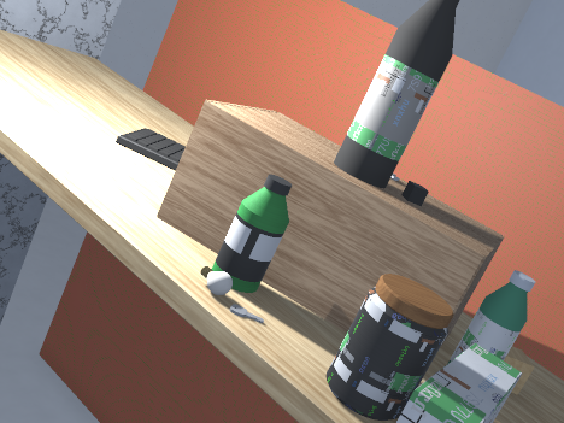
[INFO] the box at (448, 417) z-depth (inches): 22
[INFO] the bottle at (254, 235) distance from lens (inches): 31
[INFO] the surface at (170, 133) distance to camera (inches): 55
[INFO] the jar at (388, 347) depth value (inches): 25
